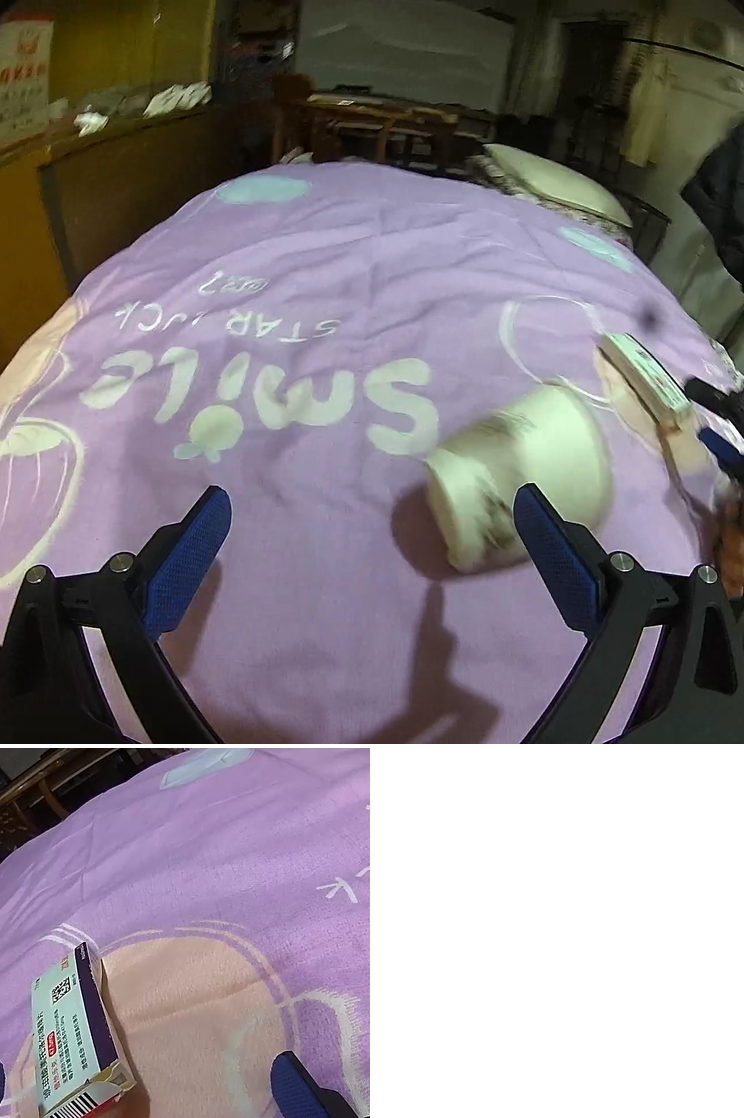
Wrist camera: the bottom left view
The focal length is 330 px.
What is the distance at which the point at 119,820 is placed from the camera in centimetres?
39.1

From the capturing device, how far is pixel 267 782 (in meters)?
0.28

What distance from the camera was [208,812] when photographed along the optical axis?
0.28m

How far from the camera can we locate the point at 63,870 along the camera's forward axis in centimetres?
35.7

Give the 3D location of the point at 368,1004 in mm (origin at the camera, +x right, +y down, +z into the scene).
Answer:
(70, 25, 107)

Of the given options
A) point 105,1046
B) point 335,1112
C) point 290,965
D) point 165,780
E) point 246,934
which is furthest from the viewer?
point 165,780

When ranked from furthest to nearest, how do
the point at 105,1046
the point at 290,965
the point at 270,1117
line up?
the point at 290,965
the point at 105,1046
the point at 270,1117

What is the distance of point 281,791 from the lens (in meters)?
0.25

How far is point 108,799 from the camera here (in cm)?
52.1

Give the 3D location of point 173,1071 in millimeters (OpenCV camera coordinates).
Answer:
(-3, 54, 122)

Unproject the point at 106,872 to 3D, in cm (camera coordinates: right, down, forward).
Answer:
(-6.9, -5.5, 28.7)

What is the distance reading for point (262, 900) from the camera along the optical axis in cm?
17.2

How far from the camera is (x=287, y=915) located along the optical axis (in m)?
0.16

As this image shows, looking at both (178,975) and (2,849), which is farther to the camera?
(2,849)

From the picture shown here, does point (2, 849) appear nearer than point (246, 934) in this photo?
No

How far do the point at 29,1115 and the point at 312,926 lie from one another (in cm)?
16.5

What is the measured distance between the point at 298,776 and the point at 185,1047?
0.26m

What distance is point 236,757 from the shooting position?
1.252 ft

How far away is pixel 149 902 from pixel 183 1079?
0.415 ft

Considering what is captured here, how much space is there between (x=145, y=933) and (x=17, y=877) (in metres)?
0.36

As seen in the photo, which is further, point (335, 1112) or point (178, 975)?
point (178, 975)

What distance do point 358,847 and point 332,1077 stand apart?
0.432 ft

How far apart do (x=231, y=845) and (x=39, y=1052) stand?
0.580ft
